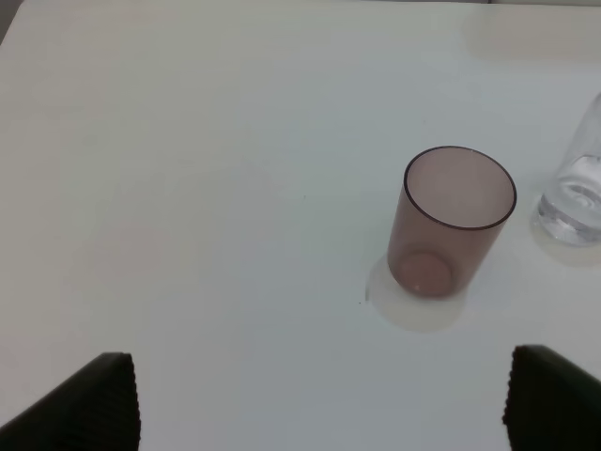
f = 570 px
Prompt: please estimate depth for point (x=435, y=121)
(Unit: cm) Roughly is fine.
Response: Around 49 cm.

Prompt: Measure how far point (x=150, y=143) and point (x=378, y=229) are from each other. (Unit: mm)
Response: Around 193 mm.

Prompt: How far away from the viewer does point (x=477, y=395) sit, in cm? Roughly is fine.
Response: Around 34 cm.

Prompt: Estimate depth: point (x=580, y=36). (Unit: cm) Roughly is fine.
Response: Around 58 cm.

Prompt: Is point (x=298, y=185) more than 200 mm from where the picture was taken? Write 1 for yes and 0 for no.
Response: 1

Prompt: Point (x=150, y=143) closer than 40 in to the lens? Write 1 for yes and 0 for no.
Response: 1

